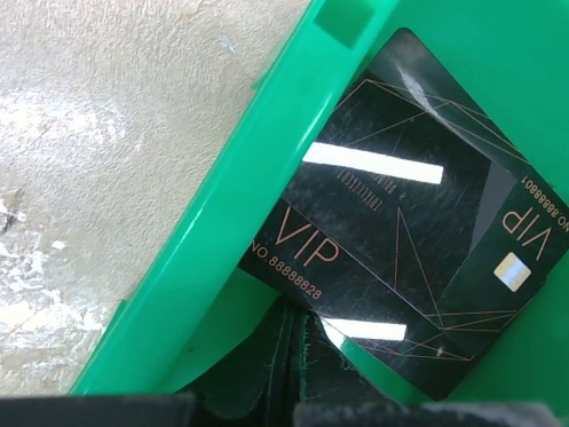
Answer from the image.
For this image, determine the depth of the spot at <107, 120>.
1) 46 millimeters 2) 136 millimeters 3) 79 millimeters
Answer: 2)
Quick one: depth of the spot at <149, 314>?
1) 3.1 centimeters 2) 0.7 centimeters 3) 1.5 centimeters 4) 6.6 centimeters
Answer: 4)
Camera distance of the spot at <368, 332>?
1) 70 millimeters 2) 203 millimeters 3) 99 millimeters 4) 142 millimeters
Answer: 4)
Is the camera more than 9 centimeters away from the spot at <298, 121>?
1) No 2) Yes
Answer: 1)
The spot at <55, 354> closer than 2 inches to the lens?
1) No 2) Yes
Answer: 1)
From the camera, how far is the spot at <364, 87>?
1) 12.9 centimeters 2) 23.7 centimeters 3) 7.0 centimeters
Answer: 1)
